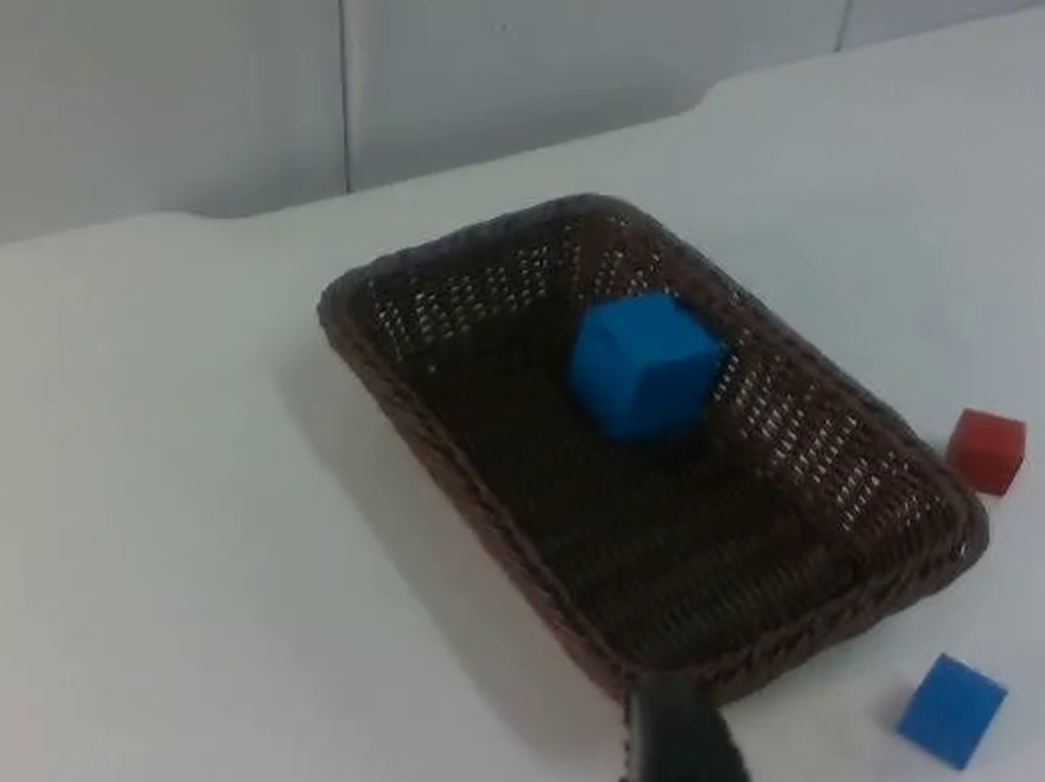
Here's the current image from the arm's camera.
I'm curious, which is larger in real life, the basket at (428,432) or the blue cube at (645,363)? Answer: The basket.
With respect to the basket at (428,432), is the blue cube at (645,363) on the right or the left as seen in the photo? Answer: Right.
